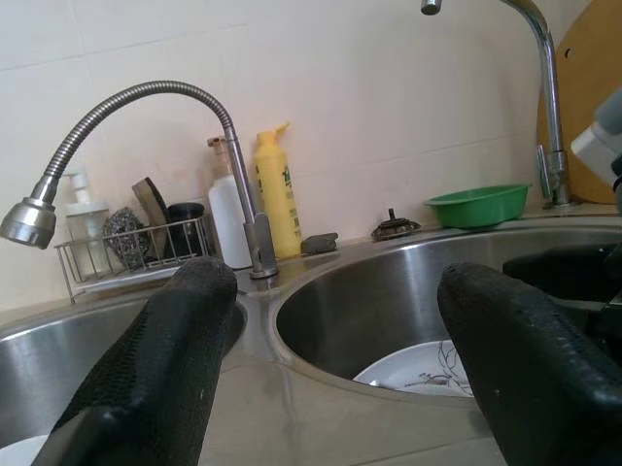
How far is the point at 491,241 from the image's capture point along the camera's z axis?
0.530 metres

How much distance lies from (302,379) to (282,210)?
14.51 inches

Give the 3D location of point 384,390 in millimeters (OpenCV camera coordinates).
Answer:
(36, 83, 207)

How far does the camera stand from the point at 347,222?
0.648 m

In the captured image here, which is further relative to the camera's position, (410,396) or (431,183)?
(431,183)

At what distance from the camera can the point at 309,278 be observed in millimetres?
476

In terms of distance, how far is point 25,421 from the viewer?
17.58 inches

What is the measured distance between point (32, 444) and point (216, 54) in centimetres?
54.9

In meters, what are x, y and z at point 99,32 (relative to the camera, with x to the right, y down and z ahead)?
(-0.316, -0.293, 0.577)

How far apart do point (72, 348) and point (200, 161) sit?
1.006ft

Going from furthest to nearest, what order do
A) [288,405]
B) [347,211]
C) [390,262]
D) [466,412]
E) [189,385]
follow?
[347,211] > [390,262] > [288,405] > [466,412] > [189,385]

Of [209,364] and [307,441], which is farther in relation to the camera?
[307,441]

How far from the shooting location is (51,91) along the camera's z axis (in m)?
0.578

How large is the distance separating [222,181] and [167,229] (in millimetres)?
100

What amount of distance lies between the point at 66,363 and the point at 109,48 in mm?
444

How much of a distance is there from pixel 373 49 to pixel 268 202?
29.2cm

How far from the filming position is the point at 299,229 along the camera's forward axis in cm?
61.4

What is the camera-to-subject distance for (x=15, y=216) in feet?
1.143

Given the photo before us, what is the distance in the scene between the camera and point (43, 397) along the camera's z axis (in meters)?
0.462

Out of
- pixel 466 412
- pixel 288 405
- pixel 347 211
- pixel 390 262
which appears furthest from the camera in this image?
pixel 347 211

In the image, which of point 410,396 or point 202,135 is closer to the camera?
point 410,396

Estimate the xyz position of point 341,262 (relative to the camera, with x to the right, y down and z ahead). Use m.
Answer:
(0.035, 0.040, 0.521)

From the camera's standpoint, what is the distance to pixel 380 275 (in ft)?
1.712
